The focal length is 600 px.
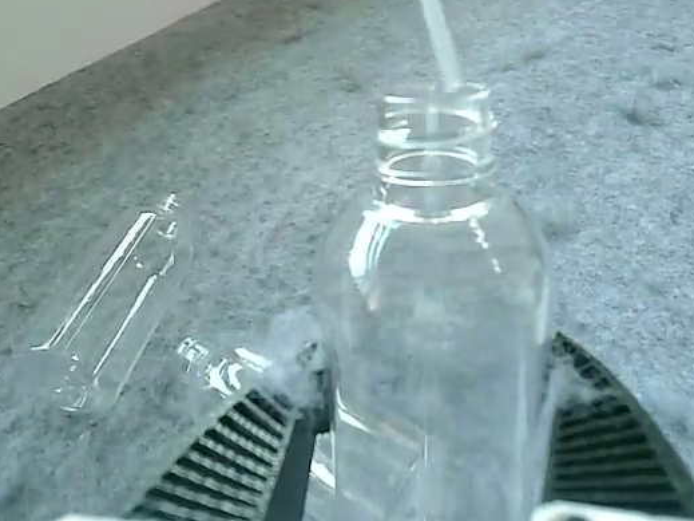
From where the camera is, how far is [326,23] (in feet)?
1.675

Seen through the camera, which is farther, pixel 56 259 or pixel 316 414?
pixel 56 259

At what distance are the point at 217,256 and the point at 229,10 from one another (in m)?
0.338

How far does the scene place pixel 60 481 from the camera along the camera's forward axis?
22.5 centimetres

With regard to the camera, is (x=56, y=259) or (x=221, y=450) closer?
(x=221, y=450)

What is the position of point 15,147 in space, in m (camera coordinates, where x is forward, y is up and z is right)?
(0.407, 0.075, -0.220)

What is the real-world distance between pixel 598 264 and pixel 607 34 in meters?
0.249

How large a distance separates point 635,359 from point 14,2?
0.465 metres

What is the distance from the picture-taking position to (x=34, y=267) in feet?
1.040

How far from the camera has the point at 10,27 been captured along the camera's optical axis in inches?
17.48

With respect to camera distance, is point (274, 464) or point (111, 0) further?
point (111, 0)

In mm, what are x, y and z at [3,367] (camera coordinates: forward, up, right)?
(269, -47, -151)

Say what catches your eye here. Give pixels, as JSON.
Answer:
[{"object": "open bottle", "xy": [435, 331]}]

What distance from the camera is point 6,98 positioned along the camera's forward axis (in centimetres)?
45.7

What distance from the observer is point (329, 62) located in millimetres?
457

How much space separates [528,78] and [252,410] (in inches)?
14.23

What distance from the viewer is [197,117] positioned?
415 mm

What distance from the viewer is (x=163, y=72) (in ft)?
1.546
